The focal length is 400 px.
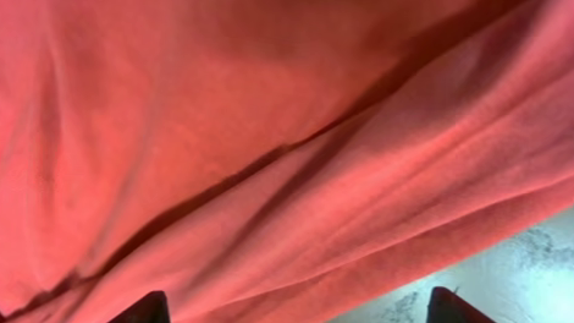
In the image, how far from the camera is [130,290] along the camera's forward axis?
0.225m

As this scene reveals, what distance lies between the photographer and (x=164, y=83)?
187 millimetres

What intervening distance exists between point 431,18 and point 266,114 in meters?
0.075

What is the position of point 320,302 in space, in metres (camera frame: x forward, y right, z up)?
(0.190, 0.016, -0.069)

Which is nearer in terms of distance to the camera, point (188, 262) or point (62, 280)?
point (188, 262)

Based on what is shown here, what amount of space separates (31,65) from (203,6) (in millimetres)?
105

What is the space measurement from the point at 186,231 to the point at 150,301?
0.123 m

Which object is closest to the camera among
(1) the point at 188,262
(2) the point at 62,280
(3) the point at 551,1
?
(3) the point at 551,1

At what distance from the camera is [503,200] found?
0.495 ft

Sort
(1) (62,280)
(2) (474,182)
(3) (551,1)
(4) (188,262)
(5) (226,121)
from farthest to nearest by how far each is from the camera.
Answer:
(1) (62,280) > (4) (188,262) > (5) (226,121) > (2) (474,182) > (3) (551,1)

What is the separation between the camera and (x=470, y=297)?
0.166 m

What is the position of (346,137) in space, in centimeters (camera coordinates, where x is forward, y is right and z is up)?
(16.6, 2.5, 1.0)

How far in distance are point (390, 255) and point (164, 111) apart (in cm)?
12.4

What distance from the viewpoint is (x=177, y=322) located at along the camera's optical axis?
225 mm

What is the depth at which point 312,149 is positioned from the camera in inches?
6.78

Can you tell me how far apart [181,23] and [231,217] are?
0.299 feet

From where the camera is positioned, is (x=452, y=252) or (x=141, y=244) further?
(x=141, y=244)

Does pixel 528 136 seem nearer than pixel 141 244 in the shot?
Yes

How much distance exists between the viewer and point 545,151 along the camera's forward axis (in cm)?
14.2

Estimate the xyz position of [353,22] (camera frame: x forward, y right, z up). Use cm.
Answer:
(15.4, 2.6, 5.3)

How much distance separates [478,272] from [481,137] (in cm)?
5.8

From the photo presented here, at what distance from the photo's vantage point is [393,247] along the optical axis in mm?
171

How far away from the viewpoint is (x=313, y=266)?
0.186 meters
